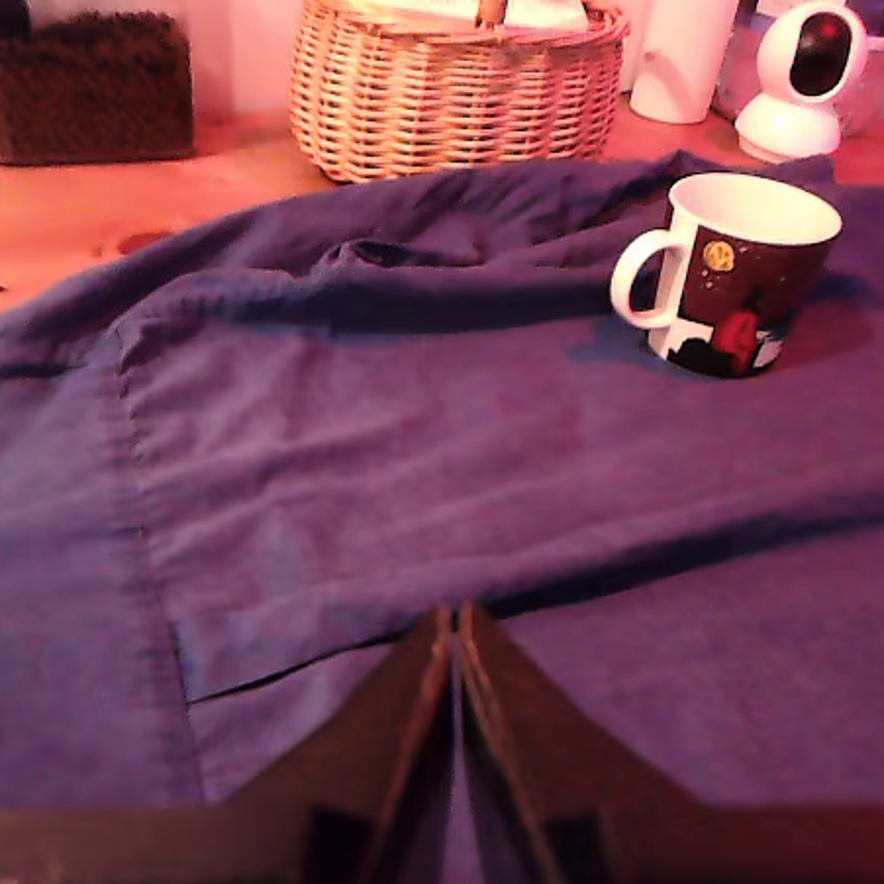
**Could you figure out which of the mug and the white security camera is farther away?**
the white security camera

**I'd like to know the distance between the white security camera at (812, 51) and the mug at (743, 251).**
15.0 inches

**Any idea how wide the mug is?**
3.1 inches

